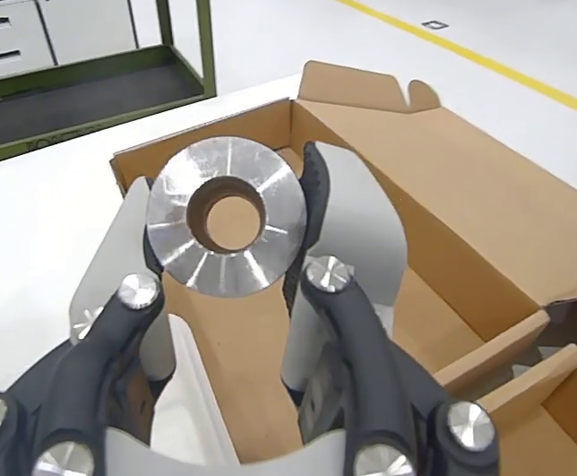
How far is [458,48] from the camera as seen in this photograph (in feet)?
6.819

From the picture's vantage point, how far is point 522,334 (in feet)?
0.931

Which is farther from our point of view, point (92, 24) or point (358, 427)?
point (92, 24)

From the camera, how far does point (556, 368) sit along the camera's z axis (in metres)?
0.272

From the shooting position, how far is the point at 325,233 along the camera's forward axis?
0.101 metres

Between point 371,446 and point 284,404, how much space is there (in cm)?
26.9

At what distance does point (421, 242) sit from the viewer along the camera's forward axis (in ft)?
1.225

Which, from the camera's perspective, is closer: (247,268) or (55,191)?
(247,268)

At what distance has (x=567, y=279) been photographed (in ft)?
1.115

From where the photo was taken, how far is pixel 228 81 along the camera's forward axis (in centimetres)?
182.7

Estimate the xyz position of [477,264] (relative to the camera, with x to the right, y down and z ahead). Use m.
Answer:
(0.137, 0.019, 0.328)

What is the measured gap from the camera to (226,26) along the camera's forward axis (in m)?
2.286

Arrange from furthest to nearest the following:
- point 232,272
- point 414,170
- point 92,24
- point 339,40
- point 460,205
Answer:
point 339,40, point 92,24, point 414,170, point 460,205, point 232,272

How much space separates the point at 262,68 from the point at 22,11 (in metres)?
1.024

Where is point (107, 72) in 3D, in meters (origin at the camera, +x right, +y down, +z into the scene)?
(-0.482, -0.435, 1.046)

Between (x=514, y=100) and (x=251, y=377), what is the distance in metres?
1.803

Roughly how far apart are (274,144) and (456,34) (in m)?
2.155

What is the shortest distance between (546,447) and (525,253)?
133 millimetres

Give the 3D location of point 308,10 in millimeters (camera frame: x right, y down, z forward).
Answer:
(122, -1374, 2453)

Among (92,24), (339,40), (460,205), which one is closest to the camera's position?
(460,205)

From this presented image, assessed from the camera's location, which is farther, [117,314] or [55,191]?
[55,191]

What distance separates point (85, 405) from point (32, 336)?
13.74 inches

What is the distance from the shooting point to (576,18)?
2407mm
